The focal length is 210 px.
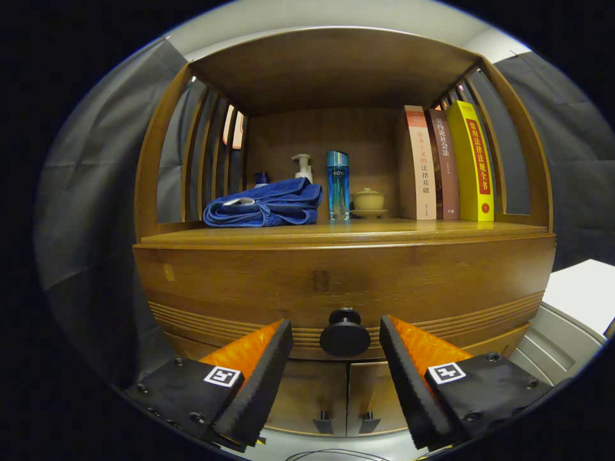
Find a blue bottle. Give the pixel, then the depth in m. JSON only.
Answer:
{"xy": [337, 186], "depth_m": 0.479}

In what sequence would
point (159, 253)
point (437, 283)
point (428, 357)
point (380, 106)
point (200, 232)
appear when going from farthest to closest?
point (380, 106) > point (200, 232) > point (159, 253) > point (437, 283) > point (428, 357)

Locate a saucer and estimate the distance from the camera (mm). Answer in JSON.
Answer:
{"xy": [368, 212], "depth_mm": 451}

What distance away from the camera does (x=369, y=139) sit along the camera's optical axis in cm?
51.2

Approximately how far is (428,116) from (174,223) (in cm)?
54.7

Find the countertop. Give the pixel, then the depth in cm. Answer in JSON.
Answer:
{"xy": [340, 232], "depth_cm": 19.1}

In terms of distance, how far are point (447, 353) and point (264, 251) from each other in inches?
6.47

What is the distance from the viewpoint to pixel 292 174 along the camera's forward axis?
0.551m

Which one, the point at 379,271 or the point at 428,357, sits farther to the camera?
the point at 379,271

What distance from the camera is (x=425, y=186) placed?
33.9 cm

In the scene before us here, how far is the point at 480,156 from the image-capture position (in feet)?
0.838

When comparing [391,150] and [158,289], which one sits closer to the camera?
[158,289]

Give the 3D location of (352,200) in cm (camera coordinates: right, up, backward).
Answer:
(10.9, 8.6, -50.0)

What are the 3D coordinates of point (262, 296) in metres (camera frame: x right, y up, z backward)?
(-0.045, -0.072, -0.189)

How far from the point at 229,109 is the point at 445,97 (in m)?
0.571

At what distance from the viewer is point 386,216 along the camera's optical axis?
51.2cm

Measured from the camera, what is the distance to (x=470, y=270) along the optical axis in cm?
15.4

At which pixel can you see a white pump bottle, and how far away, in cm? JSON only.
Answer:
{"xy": [303, 168], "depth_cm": 51.0}

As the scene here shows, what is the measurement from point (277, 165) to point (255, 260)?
441mm

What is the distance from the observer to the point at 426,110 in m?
0.329

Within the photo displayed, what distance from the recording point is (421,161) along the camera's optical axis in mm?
337

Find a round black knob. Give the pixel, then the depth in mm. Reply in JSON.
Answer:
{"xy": [345, 334], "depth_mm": 136}

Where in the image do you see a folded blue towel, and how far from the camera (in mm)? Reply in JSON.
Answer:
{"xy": [263, 204], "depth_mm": 296}
